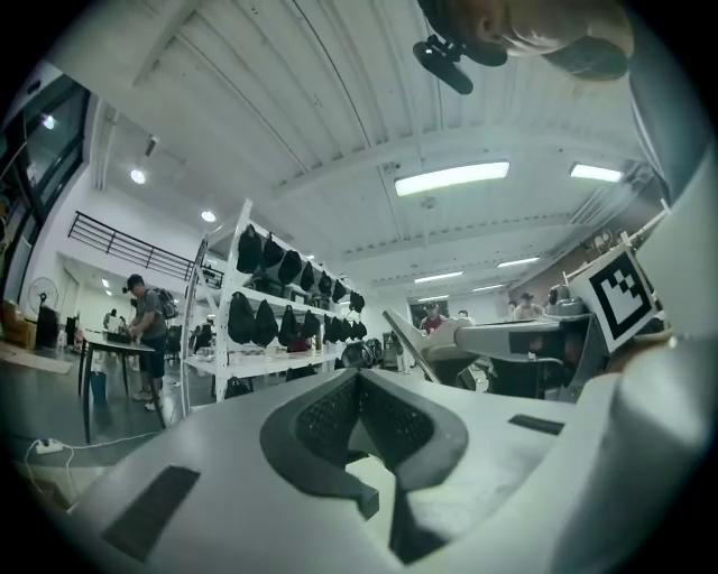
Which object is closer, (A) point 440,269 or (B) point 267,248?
(B) point 267,248

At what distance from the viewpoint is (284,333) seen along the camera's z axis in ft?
3.42

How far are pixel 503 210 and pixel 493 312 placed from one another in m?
4.49

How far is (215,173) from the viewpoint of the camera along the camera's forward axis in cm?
130.4

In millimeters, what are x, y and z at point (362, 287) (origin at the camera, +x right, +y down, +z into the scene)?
(150, 40, 5126)

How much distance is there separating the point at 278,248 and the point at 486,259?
535.0 centimetres

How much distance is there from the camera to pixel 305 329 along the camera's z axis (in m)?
1.26

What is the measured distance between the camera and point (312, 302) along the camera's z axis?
1775mm

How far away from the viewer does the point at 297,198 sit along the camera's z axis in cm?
210.0

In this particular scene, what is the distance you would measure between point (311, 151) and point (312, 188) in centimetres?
40.4

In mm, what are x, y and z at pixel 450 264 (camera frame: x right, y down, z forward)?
(2650, -640, 4500)

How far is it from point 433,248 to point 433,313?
1.64 meters

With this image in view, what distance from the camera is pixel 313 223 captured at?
2645 millimetres

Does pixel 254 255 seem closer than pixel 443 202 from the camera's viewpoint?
Yes

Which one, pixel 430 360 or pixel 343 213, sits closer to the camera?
pixel 430 360

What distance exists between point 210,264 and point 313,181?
7.80 metres

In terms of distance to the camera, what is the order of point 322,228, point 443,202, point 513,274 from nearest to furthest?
point 443,202 < point 322,228 < point 513,274

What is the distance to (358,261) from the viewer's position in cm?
401.9

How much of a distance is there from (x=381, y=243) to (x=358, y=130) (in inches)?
88.65

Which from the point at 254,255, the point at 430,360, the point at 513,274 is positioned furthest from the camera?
the point at 513,274

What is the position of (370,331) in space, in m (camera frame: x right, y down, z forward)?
(0.419, 1.479, 5.439)

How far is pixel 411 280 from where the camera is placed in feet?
15.89

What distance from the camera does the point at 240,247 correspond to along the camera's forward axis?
0.82 metres
